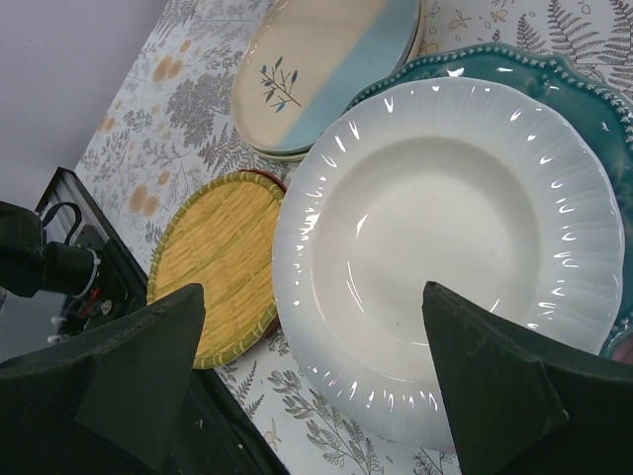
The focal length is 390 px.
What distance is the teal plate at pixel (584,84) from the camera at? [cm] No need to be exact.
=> approximately 18 cm
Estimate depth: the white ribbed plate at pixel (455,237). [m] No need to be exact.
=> approximately 0.21 m
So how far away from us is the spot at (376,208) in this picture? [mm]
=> approximately 236 mm
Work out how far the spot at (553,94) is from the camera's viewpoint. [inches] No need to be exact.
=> approximately 7 in
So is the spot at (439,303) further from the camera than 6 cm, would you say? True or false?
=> true
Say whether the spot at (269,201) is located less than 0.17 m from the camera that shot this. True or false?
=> false
